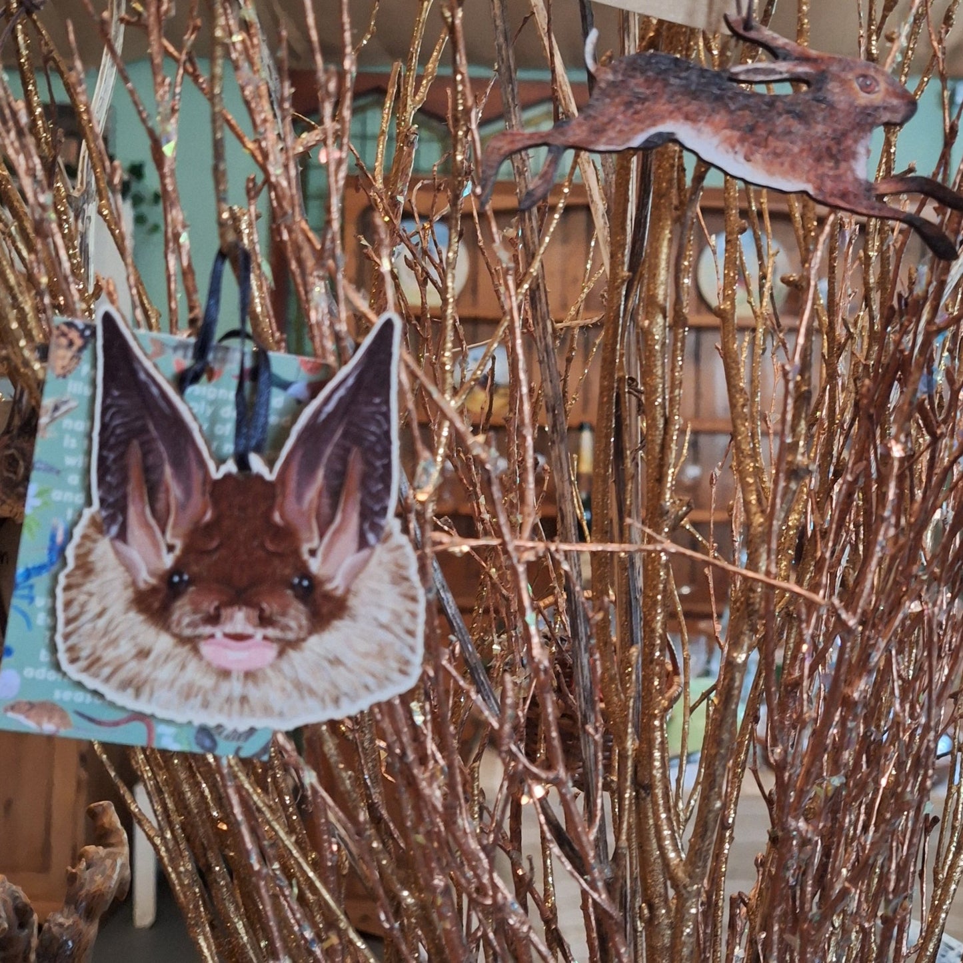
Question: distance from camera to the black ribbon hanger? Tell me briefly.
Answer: About 31.2 centimetres.

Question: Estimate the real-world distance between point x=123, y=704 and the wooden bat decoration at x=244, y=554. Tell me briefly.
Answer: Straight line: 4.2 centimetres.

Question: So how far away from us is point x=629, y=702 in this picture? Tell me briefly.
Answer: Somewhere near 37.4 centimetres.

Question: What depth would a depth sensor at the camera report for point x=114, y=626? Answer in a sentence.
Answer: That's 31.1 centimetres.

